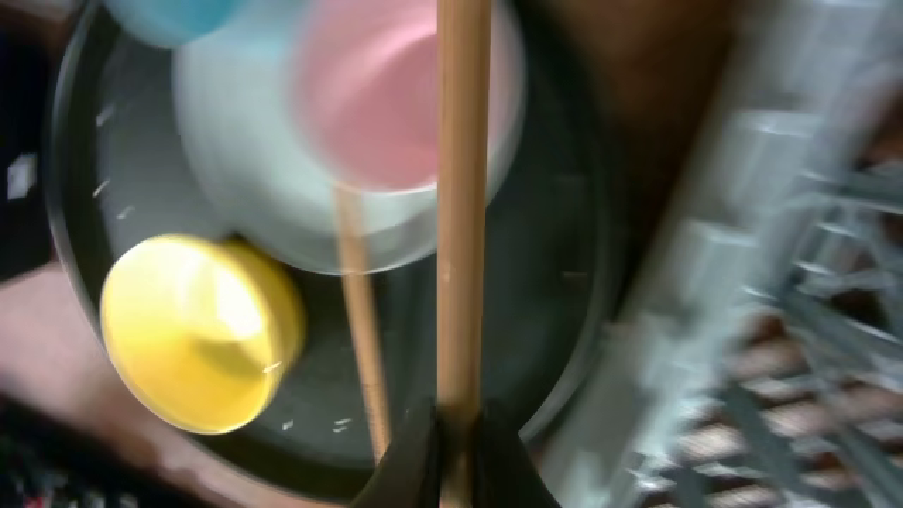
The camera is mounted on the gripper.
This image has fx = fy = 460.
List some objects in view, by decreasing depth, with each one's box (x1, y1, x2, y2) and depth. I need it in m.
yellow cup: [100, 234, 305, 435], 0.316 m
black round tray: [44, 0, 624, 501], 0.309 m
white plate: [172, 0, 519, 274], 0.275 m
pink cup: [293, 0, 523, 192], 0.188 m

